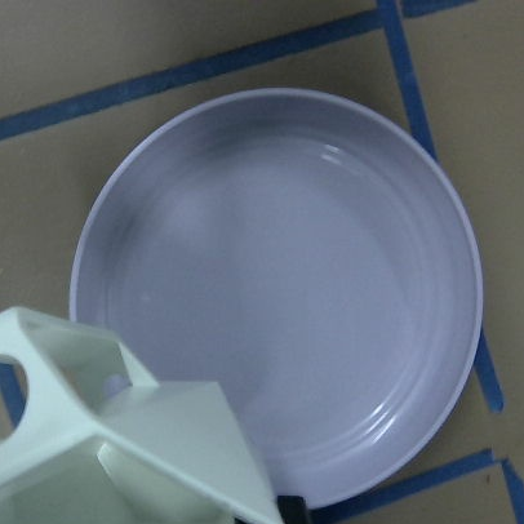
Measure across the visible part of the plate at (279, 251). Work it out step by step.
Physical span ~ 20.2 cm
Edges: (142, 143), (451, 407)
Apparent span = sqrt((451 - 142)**2 + (407 - 143)**2) = 406 px
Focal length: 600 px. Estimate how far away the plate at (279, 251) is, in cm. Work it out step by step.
Distance = focal length * physical span / apparent span = 600 * 20.2 / 406 = 29.9 cm
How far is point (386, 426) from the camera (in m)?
0.314
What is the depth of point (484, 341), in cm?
33.8
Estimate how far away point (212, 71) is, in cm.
30.2
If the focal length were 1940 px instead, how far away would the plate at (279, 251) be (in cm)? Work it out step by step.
Distance = focal length * physical span / apparent span = 1940 * 20.2 / 406 = 96.5 cm
